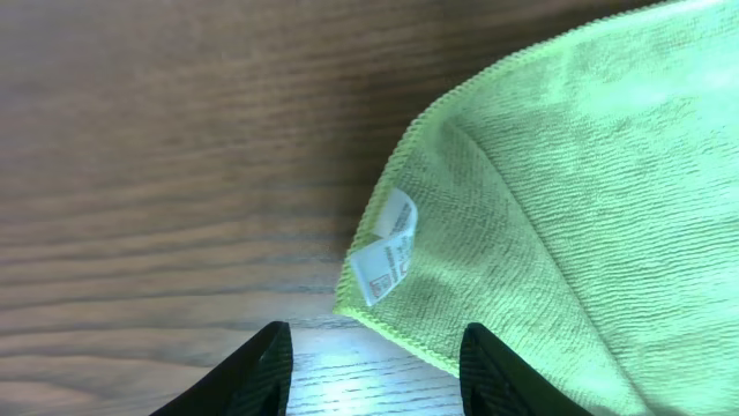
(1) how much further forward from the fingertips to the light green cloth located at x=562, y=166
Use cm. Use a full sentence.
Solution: Depth-wise, along the approach, the light green cloth located at x=562, y=166 lies in front of the fingers by 7.1 centimetres.
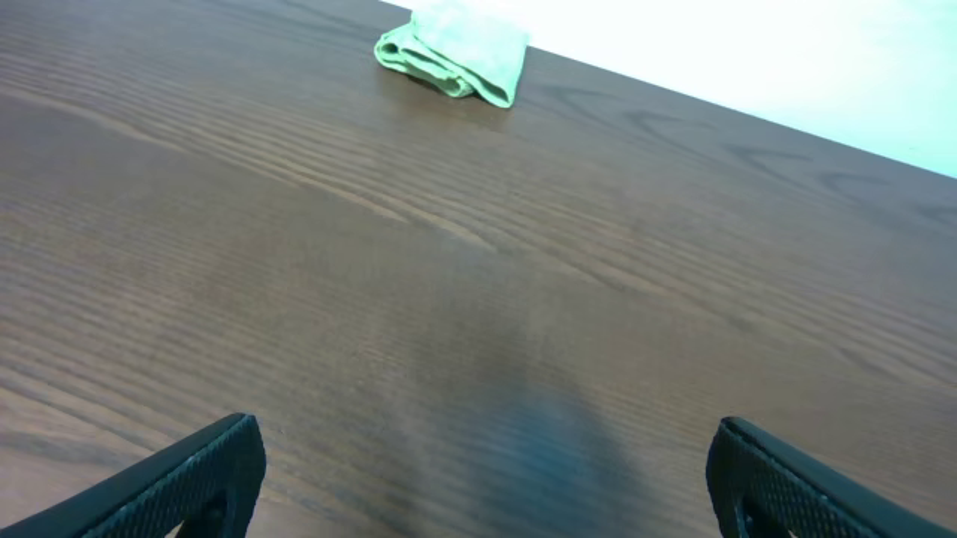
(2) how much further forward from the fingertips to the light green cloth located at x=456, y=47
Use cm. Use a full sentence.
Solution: Depth-wise, along the approach, the light green cloth located at x=456, y=47 lies in front of the fingers by 41.2 centimetres.
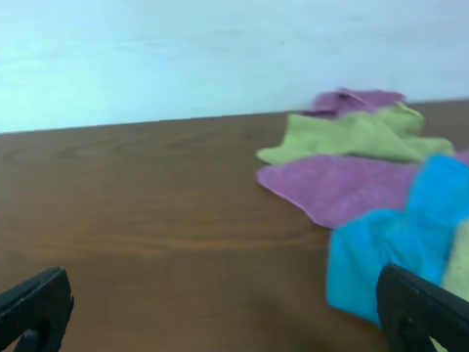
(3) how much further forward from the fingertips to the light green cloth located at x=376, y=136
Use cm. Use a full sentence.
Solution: Depth-wise, along the approach, the light green cloth located at x=376, y=136 lies in front of the fingers by 32.8 centimetres.
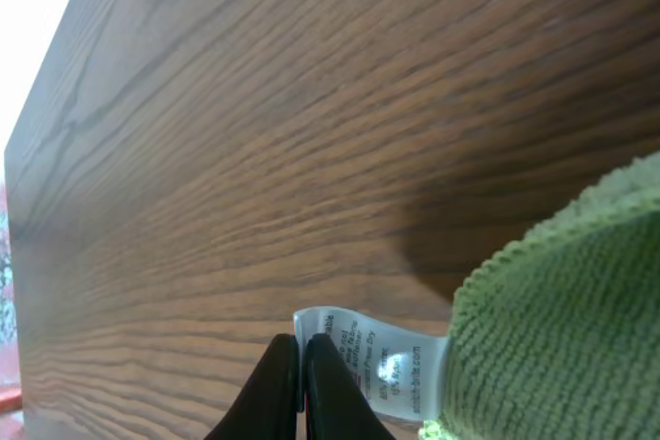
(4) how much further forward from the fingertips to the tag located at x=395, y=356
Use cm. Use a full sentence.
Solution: Depth-wise, along the approach, the tag located at x=395, y=356 lies in front of the fingers by 0.9 centimetres.
